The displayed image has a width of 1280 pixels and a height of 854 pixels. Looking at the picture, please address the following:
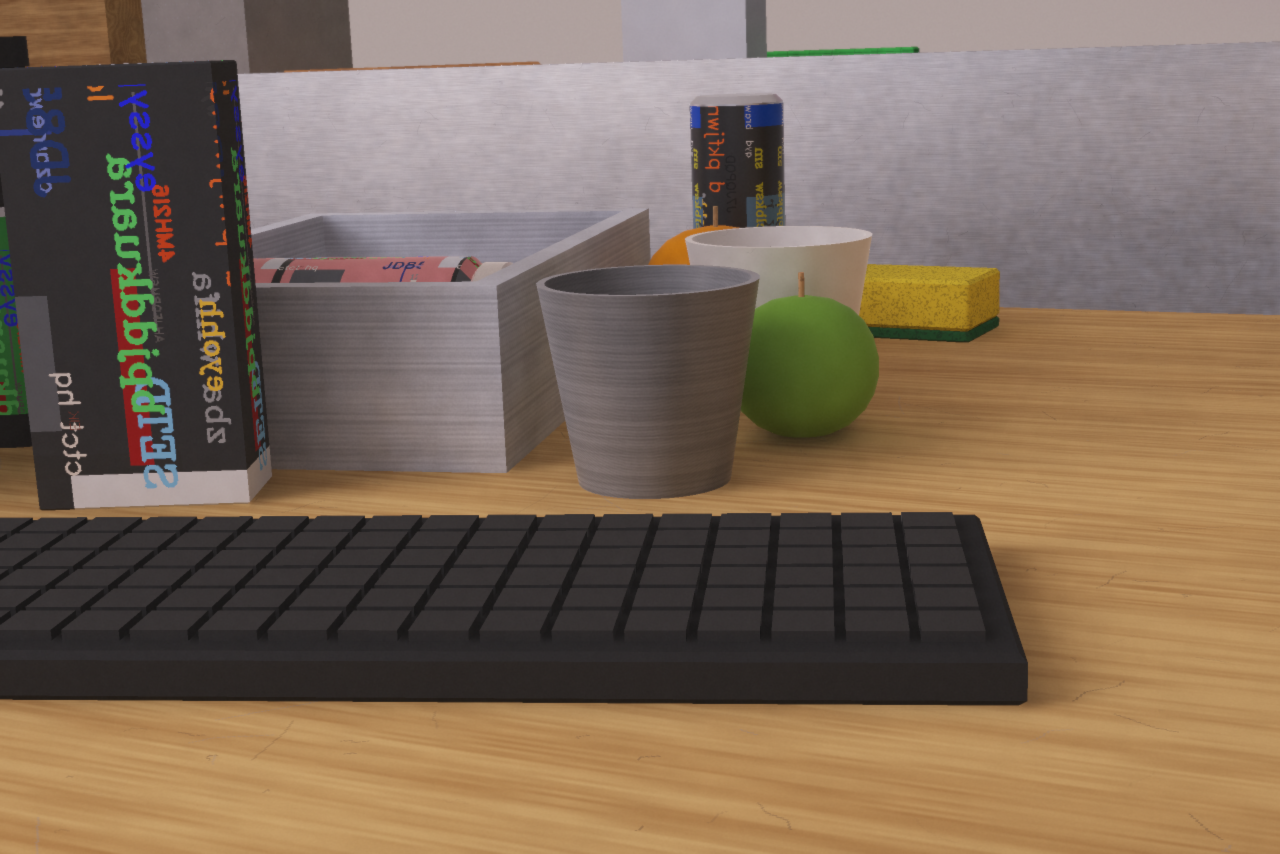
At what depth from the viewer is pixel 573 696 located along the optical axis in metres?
0.43

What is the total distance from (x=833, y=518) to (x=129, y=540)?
0.735 ft

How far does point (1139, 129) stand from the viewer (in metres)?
1.23

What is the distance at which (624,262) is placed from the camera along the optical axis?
0.89 metres

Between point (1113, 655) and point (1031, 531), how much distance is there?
0.388 feet

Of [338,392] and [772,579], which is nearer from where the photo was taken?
[772,579]

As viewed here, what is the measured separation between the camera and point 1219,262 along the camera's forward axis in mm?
1226

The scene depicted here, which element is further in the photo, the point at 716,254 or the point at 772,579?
the point at 716,254

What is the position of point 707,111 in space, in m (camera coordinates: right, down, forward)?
(0.038, -0.176, 0.947)

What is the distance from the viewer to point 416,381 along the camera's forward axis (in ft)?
2.21

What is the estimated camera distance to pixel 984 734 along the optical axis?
1.342 feet

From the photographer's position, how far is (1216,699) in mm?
425

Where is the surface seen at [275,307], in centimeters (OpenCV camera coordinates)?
(-14.6, -4.8, 68.0)

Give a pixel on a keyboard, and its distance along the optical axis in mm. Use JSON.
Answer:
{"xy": [509, 609], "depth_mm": 462}

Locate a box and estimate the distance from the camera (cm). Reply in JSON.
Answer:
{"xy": [134, 283], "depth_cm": 62.5}

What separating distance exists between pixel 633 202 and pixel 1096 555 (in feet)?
2.95

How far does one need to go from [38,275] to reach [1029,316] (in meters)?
0.59

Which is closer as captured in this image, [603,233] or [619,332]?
[619,332]

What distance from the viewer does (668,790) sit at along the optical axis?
0.39m
